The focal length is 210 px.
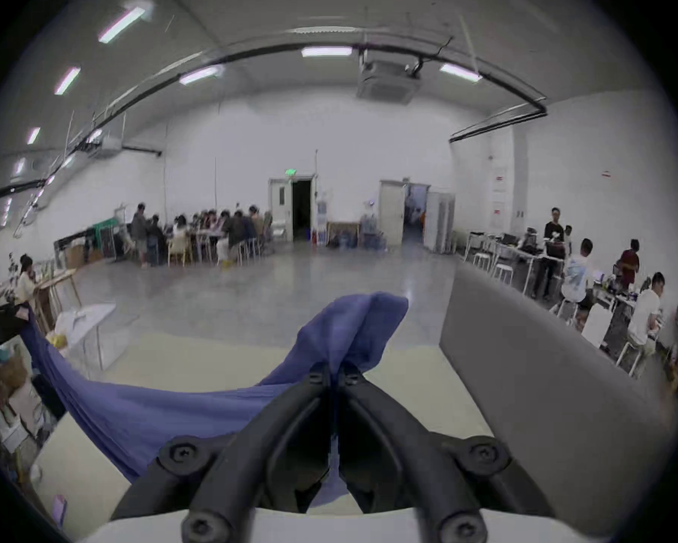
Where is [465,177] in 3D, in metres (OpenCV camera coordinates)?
(4.519, -3.374, 6.382)

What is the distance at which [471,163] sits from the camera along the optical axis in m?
6.201

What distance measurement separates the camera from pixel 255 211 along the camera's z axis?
512.7 centimetres

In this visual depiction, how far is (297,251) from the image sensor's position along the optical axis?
5993 millimetres

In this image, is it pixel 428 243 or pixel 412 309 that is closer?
pixel 412 309

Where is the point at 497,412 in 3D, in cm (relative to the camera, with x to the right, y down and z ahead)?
(61.9, 53.2, 55.5)

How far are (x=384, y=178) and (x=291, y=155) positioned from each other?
3.073m

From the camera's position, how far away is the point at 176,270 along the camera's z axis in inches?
157.99

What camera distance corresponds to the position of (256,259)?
5023mm

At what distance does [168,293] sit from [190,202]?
512.1 centimetres

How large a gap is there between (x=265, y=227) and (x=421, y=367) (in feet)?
17.220

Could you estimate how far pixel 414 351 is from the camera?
1122 millimetres

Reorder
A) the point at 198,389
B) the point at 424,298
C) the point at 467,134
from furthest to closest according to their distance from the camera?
the point at 467,134 > the point at 424,298 > the point at 198,389

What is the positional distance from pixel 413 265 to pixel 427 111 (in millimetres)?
5552

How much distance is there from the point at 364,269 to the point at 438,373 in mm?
3658

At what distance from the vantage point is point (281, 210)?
265.88 inches

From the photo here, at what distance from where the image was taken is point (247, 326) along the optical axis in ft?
7.415

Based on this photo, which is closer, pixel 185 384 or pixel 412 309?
pixel 185 384

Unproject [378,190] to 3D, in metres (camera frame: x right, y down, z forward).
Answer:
(1.276, -2.615, 6.591)

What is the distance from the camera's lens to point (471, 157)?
241.01 inches

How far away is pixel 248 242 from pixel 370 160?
14.807 ft

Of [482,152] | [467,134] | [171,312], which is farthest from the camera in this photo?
[482,152]

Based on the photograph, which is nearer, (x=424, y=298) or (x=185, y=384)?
(x=185, y=384)
